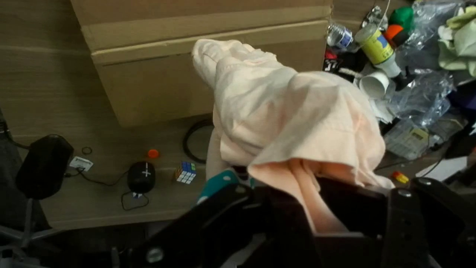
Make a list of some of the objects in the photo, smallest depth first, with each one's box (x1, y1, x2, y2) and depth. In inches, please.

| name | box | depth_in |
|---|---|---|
| cardboard box | [71, 0, 331, 127] | 19.8 |
| black speaker | [16, 135, 74, 200] | 30.4 |
| clear plastic bottle | [327, 21, 358, 52] | 32.4 |
| yellow labeled bottle | [355, 23, 401, 78] | 33.4 |
| clear plastic packaging | [396, 0, 464, 70] | 34.1 |
| white paper cup | [359, 71, 390, 99] | 36.0 |
| black computer mouse | [128, 161, 156, 194] | 37.3 |
| clear plastic packaging | [388, 70, 455, 127] | 37.3 |
| orange bottle cap | [147, 149, 160, 159] | 39.3 |
| rubik's cube | [175, 161, 196, 184] | 40.7 |
| clear plastic packaging | [428, 108, 468, 142] | 42.2 |
| clear plastic packaging | [384, 119, 441, 160] | 43.7 |

